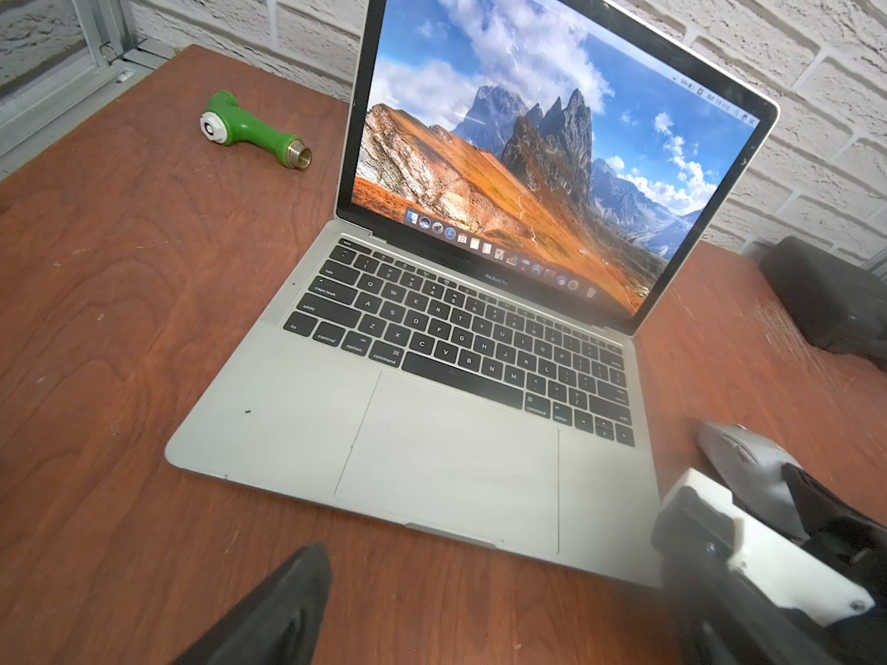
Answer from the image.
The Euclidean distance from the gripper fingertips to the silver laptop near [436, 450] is 15.6 centimetres.
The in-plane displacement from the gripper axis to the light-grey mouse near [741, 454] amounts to 19.4 centimetres right and 12.2 centimetres down.
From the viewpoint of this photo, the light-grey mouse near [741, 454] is 29.9 centimetres away.
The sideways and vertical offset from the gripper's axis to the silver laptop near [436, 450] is 4.2 centimetres left and 8.1 centimetres down.
